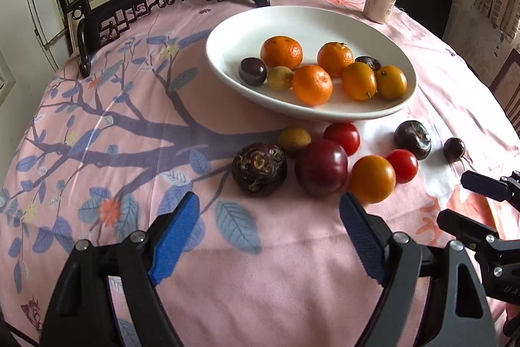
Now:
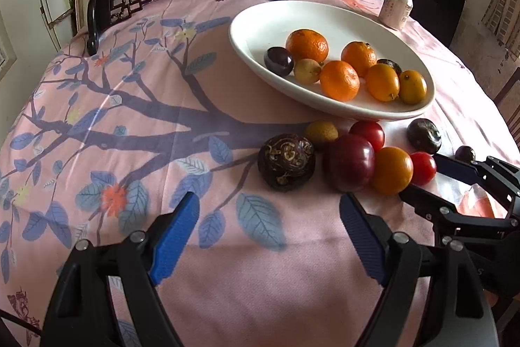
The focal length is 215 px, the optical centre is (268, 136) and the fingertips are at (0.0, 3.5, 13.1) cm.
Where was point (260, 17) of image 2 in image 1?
[236, 28]
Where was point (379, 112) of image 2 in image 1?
[352, 114]
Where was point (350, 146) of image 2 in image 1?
[320, 151]
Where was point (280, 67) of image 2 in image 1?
[253, 77]
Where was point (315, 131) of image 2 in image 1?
[286, 138]
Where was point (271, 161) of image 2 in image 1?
[242, 170]
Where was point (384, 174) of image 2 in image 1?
[360, 176]
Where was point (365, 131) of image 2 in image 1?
[338, 134]
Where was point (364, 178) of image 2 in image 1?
[336, 182]
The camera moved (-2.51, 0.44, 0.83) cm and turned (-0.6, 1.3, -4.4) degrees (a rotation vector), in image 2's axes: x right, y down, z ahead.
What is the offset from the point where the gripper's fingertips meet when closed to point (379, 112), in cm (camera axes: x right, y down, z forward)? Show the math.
Match in image 1: (352, 114)
Lens distortion: too large to triangulate
Depth by eye ≈ 14.7 cm
Right of the camera ≈ 8.5 cm
Down from the camera ≈ -1.8 cm
From the fingertips = (right, down, depth) − fingertips = (8.5, -1.8, 14.7) − (0.0, 3.5, 13.1) = (8.5, -5.3, 1.6) cm
Would the fingertips close on that exact spot? no
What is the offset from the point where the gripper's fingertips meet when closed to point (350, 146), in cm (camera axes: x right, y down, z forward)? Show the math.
Match in image 1: (320, 151)
Lens distortion: too large to triangulate
Depth by eye ≈ 13.5 cm
Right of the camera ≈ 5.4 cm
Down from the camera ≈ 0.6 cm
From the fingertips = (right, down, depth) − fingertips = (5.4, 0.6, 13.5) − (0.0, 3.5, 13.1) = (5.4, -2.9, 0.4) cm
Would the fingertips close on that exact spot? no
